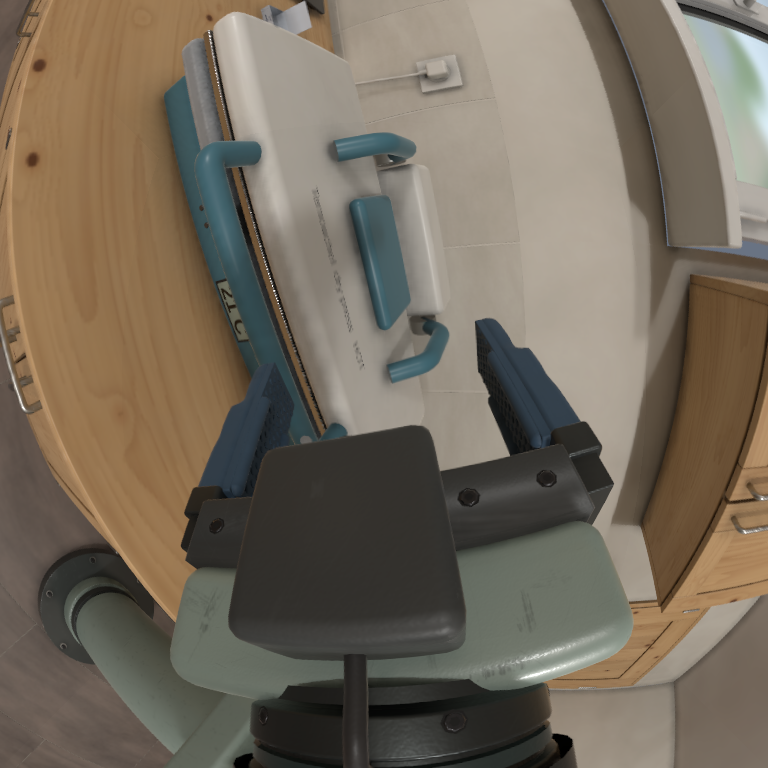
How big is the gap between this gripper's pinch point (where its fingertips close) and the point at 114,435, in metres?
0.25

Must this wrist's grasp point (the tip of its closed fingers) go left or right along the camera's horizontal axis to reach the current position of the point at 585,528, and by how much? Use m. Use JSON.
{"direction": "right", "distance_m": 0.042}

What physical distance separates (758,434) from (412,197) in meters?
0.60

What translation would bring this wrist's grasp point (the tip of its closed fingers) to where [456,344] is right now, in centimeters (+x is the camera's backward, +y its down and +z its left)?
(-51.0, -7.2, -15.1)

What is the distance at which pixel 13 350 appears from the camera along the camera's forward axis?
344 mm

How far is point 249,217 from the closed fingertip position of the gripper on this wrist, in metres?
0.20

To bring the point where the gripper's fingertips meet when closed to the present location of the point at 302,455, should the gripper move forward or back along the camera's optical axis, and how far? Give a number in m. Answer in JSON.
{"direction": "back", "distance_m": 0.103}

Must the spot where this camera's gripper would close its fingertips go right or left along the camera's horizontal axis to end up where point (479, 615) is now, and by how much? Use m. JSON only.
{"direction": "right", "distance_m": 0.019}

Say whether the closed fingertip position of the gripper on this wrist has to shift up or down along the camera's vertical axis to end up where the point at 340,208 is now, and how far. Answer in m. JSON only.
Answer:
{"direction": "up", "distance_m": 0.173}

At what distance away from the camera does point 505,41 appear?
375mm

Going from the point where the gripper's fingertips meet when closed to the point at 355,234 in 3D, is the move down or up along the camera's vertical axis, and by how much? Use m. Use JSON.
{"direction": "up", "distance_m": 0.154}

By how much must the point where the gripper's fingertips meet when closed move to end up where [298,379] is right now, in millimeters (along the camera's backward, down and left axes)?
(-185, 4, 87)

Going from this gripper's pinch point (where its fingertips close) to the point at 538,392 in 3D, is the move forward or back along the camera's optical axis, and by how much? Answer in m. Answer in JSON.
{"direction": "back", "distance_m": 0.059}

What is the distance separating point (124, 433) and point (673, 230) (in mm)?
824

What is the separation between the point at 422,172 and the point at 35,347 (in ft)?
1.64

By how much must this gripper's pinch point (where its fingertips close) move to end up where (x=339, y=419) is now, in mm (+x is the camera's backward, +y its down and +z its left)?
(-184, 46, 43)

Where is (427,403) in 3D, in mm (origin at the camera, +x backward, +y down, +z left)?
(-743, 44, -97)

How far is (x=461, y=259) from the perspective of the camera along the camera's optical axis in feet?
1.97

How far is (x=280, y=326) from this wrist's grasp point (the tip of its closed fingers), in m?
0.18

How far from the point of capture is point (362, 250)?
344 millimetres
